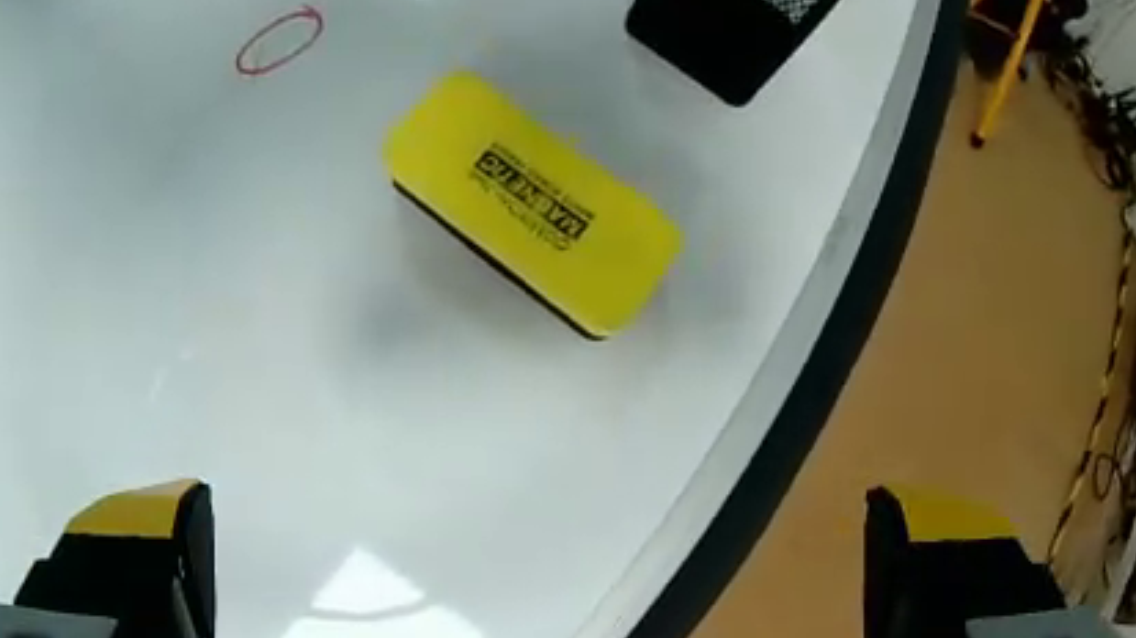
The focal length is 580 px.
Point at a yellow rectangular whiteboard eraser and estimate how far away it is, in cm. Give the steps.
Position in the image: (504, 182)
Edge pixels: (412, 111), (650, 293)
Apparent size = sqrt((650 - 412)^2 + (293 - 111)^2) = 300 px
True size: about 10.9 cm
Depth = focal length * true size / apparent size = 580 * 10.9 / 300 = 21.1 cm
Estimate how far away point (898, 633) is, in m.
0.053
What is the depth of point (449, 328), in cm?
21.5
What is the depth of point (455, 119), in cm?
21.0
